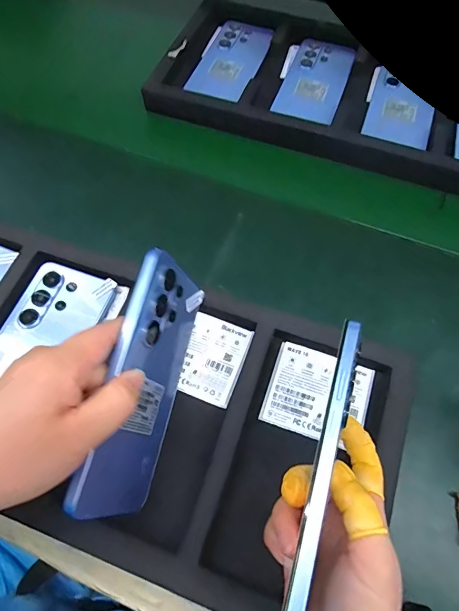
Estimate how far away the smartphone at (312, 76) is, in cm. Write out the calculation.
Edges: (329, 43), (300, 119)
Actual span parallel to the image plane ≈ 10.6 cm
Span in pixels = √((329 - 300)² + (119 - 43)²) = 81 px
Focal length ≈ 380 px
Distance from the camera = focal length × actual span / span in pixels = 380 × 10.6 / 81 = 49.7 cm
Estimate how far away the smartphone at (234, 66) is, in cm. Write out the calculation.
Edges: (250, 24), (208, 96)
Actual span parallel to the image plane ≈ 11.1 cm
Span in pixels = √((250 - 208)² + (96 - 24)²) = 83 px
Distance from the camera = focal length × actual span / span in pixels = 380 × 11.1 / 83 = 50.8 cm
